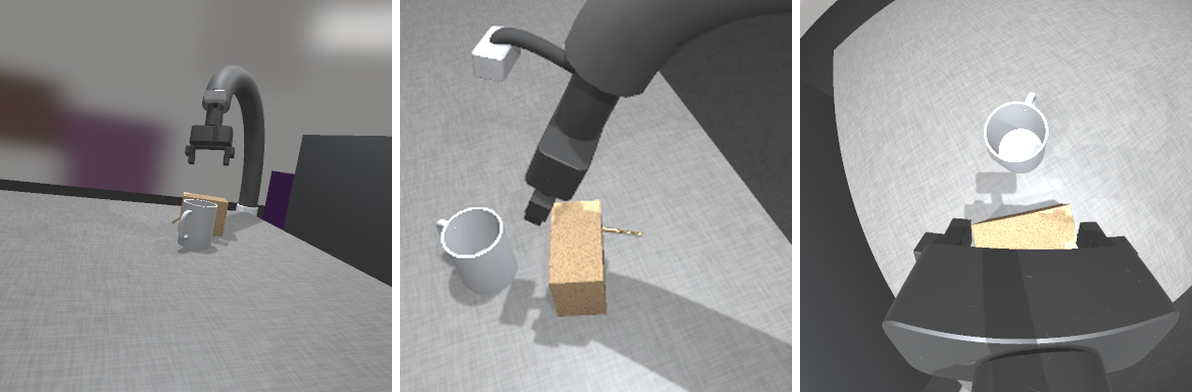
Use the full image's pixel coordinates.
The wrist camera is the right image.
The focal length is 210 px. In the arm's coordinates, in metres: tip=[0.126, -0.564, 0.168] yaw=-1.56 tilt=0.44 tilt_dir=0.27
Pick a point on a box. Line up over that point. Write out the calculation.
Box: at (1029, 230)
Going straight down, the gripper lands at: (1028, 221)
Offset right in the image ~ 0.001 m
Offset up in the image ~ -0.010 m
Image right, in the arm's axes = (cos(yaw), sin(yaw)) = (cos(-1.56), sin(-1.56)) = (0.011, -1.000)
Image up, in the arm's axes = (-sin(yaw), cos(yaw)) = (1.000, 0.011)
Move = offset right * image right + offset up * image up = 0.001 * (0.011, -1.000) + (-0.010) * (1.000, 0.011) = (-0.010, -0.001) m
Target = tip + move = (0.126, -0.564) + (-0.010, -0.001) = (0.116, -0.565) m
Length of the move = sqrt((-0.010)**2 + (-0.001)**2) = 0.010 m
Lined up before the move (within 0.02 m)? 0.010 < 0.02, so yes
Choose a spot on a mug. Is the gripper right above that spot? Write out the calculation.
Mug: at (1017, 135)
Going straight down, the gripper lands at: (1028, 221)
Offset right in the image ~ -0.024 m
Offset up in the image ~ 0.133 m
Image right, in the arm's axes = (cos(yaw), sin(yaw)) = (cos(-1.56), sin(-1.56)) = (0.011, -1.000)
Image up, in the arm's axes = (-sin(yaw), cos(yaw)) = (1.000, 0.011)
Move = offset right * image right + offset up * image up = -0.024 * (0.011, -1.000) + 0.133 * (1.000, 0.011) = (0.133, 0.025) m
Target = tip + move = (0.126, -0.564) + (0.133, 0.025) = (0.259, -0.539) m
Length of the move = sqrt(0.133**2 + 0.025**2) = 0.135 m
Lined up (within 0.02 m)? 0.135 >= 0.02, so no
